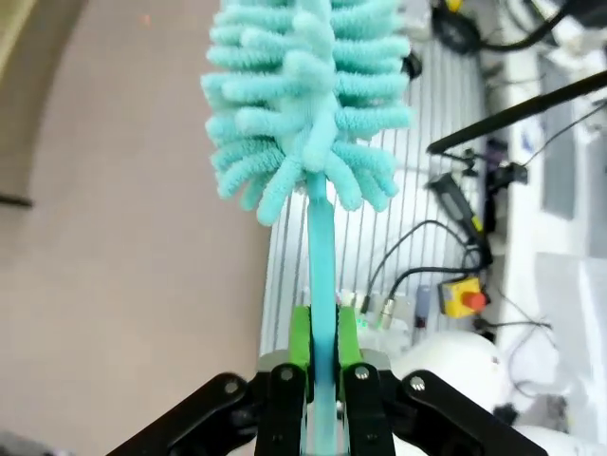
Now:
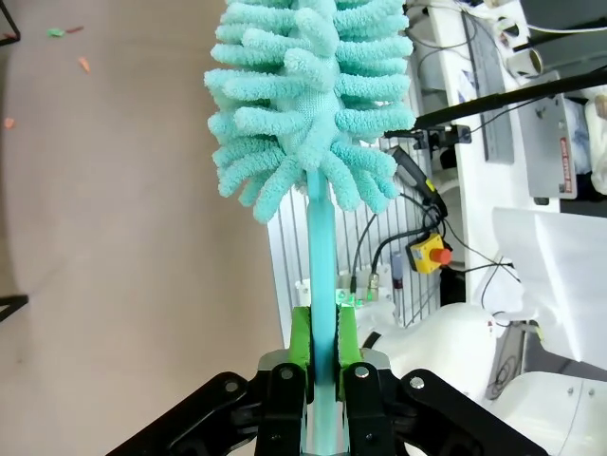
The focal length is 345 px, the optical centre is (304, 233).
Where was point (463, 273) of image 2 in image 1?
[495, 326]
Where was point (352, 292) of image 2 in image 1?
[362, 312]
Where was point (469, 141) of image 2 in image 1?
[525, 182]
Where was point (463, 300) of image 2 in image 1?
hidden
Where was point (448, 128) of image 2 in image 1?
[503, 164]
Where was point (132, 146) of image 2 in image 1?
[166, 101]
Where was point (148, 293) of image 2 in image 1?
[140, 237]
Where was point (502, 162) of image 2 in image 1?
[560, 215]
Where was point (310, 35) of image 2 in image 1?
moved
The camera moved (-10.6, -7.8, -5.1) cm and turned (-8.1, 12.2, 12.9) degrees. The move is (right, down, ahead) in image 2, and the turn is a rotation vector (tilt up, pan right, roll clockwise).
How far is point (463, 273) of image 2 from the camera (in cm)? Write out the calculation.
Match in image 1: (495, 326)
Lens distortion: too large to triangulate
Depth by eye ≈ 82.7 cm
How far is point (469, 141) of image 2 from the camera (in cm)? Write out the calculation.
Match in image 1: (525, 182)
Lens distortion: too large to triangulate
Depth by eye ≈ 76.6 cm
